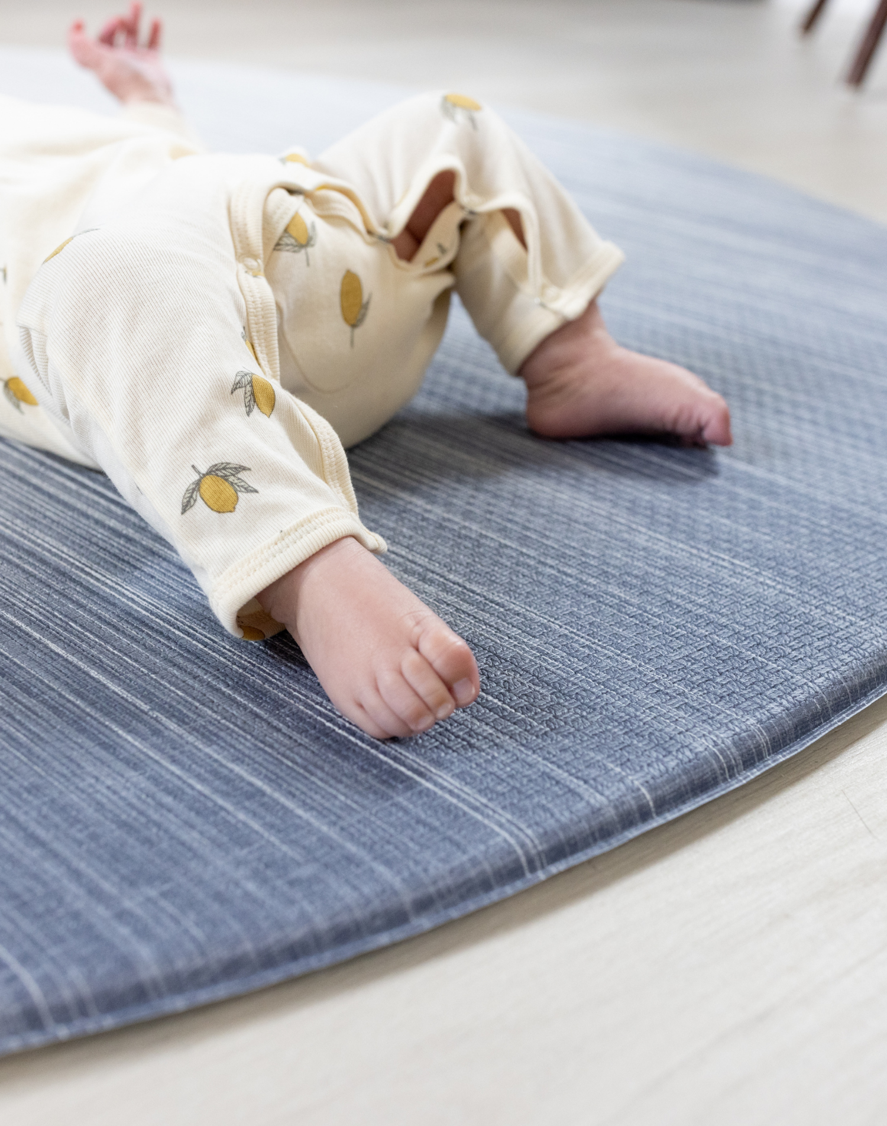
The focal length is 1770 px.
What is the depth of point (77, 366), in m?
0.761
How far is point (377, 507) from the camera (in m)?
0.906
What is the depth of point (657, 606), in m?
0.826
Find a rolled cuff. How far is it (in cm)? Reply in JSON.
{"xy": [278, 564], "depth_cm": 72.8}
